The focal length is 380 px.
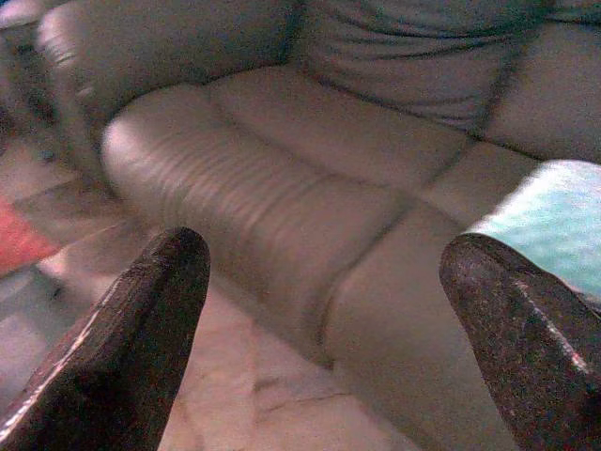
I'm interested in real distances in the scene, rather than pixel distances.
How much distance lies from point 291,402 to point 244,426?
10.4cm

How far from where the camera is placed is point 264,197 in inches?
22.21

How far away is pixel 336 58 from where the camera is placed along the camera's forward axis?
2.815 ft

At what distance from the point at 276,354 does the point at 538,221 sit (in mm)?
612

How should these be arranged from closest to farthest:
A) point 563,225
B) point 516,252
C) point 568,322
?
point 568,322 < point 516,252 < point 563,225

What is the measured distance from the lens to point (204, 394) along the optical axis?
2.621 ft

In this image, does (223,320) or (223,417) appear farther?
(223,320)

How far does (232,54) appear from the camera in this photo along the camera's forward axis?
0.87 metres

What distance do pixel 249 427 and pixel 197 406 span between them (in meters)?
0.12

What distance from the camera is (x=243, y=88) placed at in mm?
836

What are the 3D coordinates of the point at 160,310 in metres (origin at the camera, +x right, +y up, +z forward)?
(-0.025, -0.015, 0.067)

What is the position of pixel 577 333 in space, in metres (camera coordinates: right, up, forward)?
(0.045, -0.017, 0.061)

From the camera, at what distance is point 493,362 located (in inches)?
3.14

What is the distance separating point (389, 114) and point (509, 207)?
408 mm

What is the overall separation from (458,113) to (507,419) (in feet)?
2.76

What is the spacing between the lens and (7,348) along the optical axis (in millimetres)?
853

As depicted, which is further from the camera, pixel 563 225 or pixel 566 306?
pixel 563 225

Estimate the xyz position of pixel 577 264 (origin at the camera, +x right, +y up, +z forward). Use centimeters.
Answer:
(30.0, -4.2, 41.4)

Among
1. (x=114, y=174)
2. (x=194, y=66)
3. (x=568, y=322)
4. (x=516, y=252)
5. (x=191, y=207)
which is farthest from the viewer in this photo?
(x=194, y=66)

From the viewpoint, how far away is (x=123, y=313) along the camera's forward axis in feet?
0.20

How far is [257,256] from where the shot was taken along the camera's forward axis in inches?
21.42

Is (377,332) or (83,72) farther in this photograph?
(83,72)

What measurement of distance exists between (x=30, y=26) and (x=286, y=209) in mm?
745
